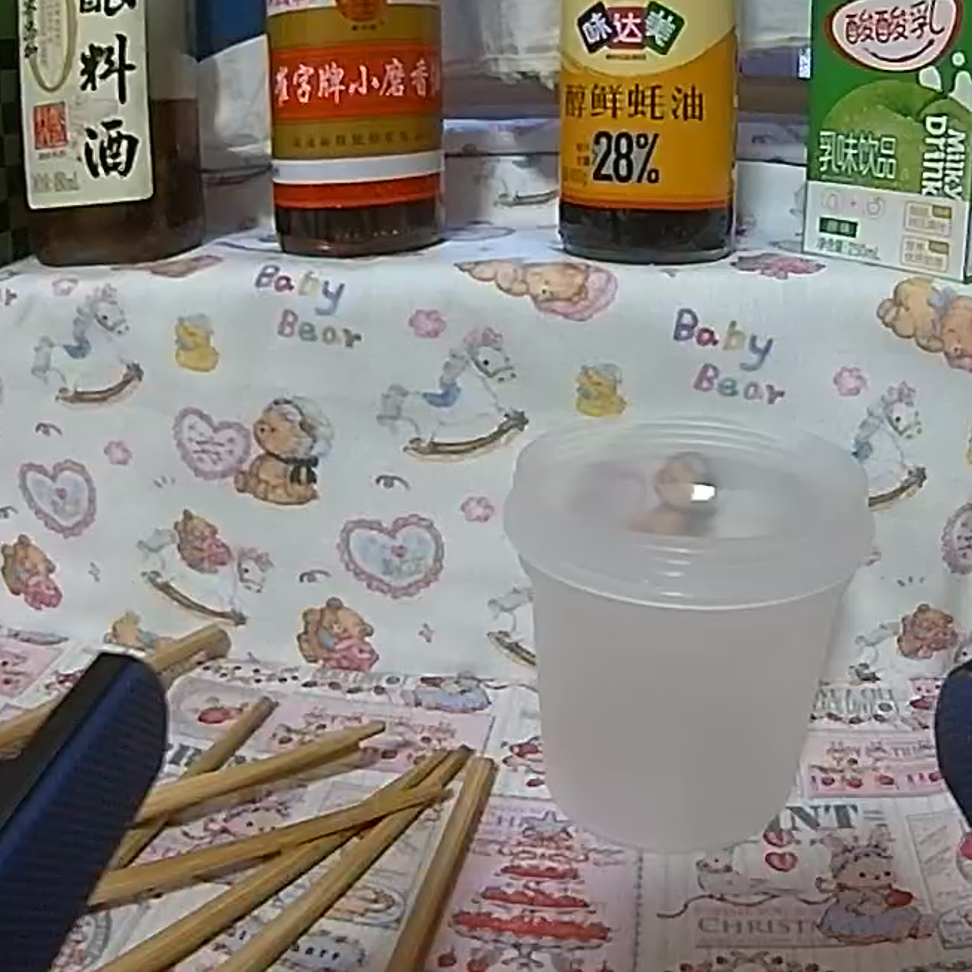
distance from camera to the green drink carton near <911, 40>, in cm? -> About 26.4 cm
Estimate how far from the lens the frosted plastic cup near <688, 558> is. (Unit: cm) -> About 19.6 cm
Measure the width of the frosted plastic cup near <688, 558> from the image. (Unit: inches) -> About 2.9 in
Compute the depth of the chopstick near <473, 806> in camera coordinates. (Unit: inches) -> About 9.6 in
